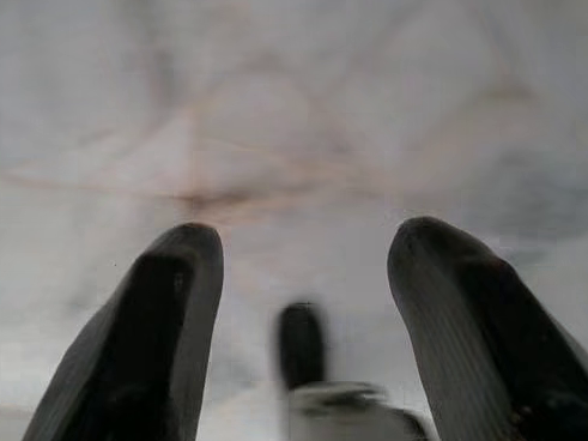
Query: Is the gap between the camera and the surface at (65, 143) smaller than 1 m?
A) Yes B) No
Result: A
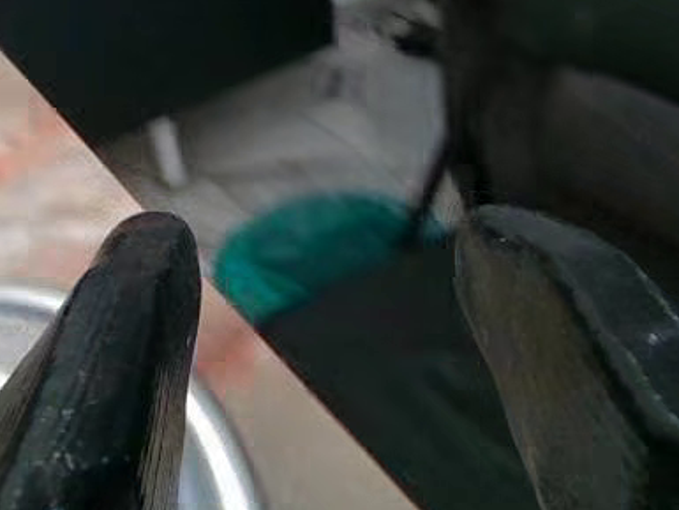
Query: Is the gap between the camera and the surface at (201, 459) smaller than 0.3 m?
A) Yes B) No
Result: A
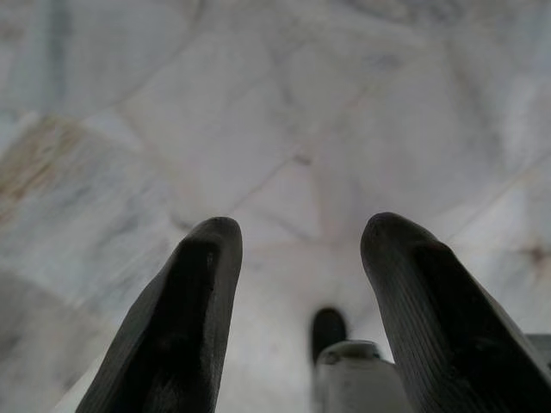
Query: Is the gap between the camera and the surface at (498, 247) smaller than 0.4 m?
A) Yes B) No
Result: B
